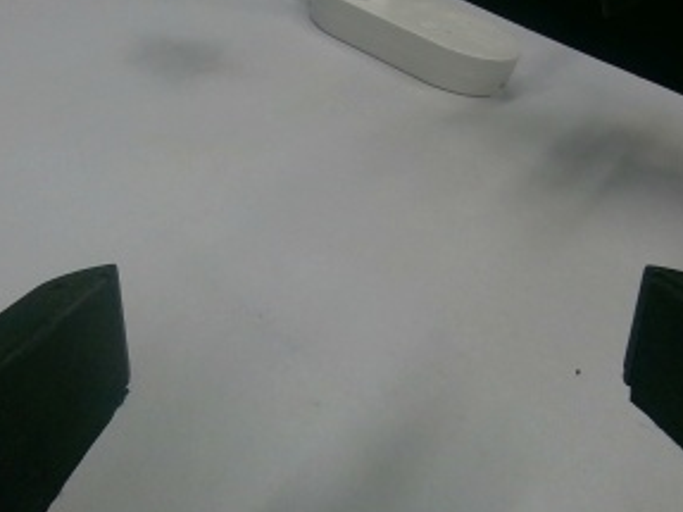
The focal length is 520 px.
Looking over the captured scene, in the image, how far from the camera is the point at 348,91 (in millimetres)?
345

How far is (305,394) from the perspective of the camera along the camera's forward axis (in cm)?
17.6

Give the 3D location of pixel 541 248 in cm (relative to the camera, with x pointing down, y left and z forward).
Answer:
(-0.4, -10.3, 27.0)

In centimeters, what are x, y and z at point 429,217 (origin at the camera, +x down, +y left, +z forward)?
(-2.0, -4.5, 26.5)

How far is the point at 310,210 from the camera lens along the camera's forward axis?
0.25 meters

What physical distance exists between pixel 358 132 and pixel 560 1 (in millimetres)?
482

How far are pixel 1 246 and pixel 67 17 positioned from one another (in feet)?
0.69

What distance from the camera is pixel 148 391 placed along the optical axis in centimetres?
16.2

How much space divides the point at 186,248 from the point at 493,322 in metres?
0.13

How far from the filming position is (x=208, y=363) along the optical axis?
0.17 m

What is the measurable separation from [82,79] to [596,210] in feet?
1.00

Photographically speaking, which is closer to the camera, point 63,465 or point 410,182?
point 63,465

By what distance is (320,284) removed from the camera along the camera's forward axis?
213mm

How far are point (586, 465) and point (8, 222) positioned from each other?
0.23 meters

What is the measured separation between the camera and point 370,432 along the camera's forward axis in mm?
172

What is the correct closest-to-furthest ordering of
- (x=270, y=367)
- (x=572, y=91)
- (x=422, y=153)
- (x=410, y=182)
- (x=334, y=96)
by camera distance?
(x=270, y=367)
(x=410, y=182)
(x=422, y=153)
(x=334, y=96)
(x=572, y=91)

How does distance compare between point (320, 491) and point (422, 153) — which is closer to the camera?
point (320, 491)

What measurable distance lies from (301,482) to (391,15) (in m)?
0.34

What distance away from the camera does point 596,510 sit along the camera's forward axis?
172mm

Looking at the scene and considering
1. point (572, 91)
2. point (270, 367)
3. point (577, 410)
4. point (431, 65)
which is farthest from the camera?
point (572, 91)

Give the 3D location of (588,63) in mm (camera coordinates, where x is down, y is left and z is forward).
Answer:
(-193, -248, 518)

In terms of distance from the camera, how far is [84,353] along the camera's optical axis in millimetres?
75

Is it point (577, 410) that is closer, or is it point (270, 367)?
point (270, 367)
